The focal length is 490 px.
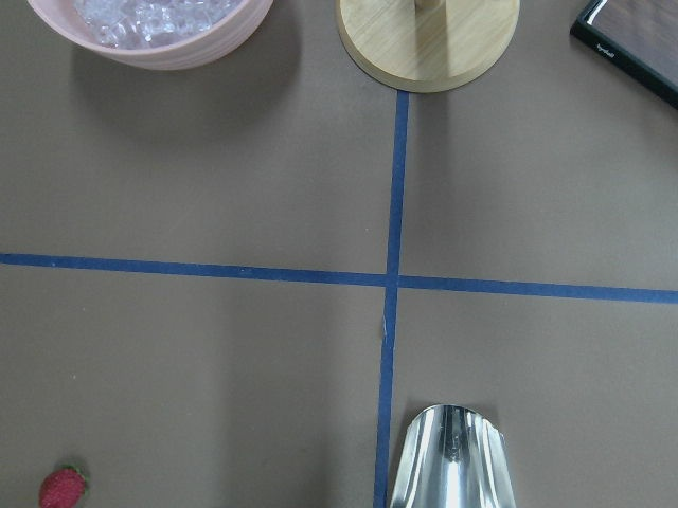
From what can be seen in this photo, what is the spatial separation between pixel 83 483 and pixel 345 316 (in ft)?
0.84

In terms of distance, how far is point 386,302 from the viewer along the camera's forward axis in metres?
0.40

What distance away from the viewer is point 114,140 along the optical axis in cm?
42.6

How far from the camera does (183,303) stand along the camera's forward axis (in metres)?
0.41

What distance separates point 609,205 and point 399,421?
24.0 cm

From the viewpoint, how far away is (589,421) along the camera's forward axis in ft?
1.24

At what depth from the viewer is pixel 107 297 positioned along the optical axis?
0.41m

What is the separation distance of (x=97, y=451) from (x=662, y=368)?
1.499 feet

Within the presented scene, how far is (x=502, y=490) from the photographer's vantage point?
14.39 inches

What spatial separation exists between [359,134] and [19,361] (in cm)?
34.7

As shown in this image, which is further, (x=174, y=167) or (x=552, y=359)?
(x=174, y=167)

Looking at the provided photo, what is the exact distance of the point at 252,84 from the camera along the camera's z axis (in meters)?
0.42

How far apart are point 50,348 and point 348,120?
318 millimetres

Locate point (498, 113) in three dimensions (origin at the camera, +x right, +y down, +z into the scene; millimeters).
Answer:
(130, -114, 404)

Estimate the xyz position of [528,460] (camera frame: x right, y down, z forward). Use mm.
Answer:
(146, 162, 380)

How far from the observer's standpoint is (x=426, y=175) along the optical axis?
404 mm

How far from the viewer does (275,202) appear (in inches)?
16.17

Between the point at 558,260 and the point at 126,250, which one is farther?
the point at 126,250

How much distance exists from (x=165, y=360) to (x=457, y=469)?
0.25 meters

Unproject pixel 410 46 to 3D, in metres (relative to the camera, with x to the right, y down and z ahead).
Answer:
(0.057, -0.168, 0.399)
